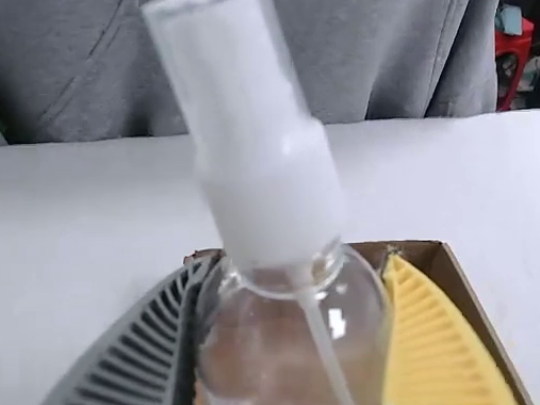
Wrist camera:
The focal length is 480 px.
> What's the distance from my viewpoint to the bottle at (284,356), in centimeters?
9.7 cm
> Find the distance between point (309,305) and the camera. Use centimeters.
9.6 cm
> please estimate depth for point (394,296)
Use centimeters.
11.2 cm
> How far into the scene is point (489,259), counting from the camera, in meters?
0.370 m
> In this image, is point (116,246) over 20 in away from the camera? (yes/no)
no
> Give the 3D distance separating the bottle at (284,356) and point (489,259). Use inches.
12.6 in
